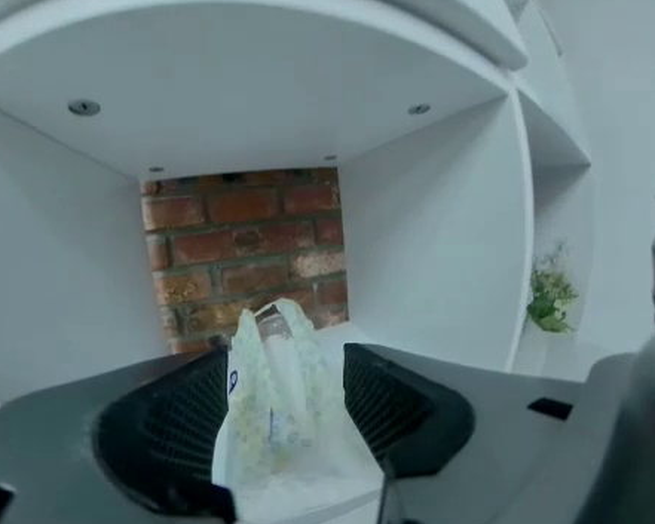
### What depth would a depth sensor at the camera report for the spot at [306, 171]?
~14.8 inches

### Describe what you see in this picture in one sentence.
A gripper with black ribbed fingers reaches into a white shelf compartment, around a pale patterned plastic bag, with red brick showing at the back and a small green plant in another compartment to the right.

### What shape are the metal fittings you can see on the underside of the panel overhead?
Round

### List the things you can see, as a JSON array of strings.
["gripper with black ribbed fingers", "pale patterned plastic bag", "white shelving unit", "brick wall", "green plant", "round metal fittings"]

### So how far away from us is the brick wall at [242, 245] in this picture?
~13.7 inches

